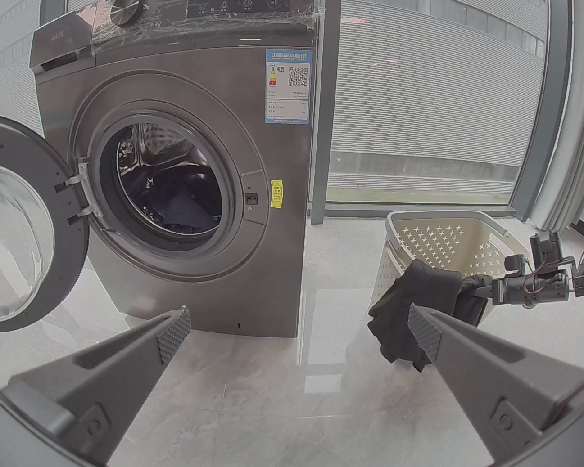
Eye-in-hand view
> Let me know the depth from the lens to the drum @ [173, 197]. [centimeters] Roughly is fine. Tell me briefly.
About 63cm from the camera.
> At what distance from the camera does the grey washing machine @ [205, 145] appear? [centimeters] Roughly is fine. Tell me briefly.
About 36cm from the camera.
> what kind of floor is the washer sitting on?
It's on a shiny, light-coloured tile floor with a marble look.
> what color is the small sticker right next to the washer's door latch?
It's yellow.
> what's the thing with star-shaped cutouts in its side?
a laundry basket
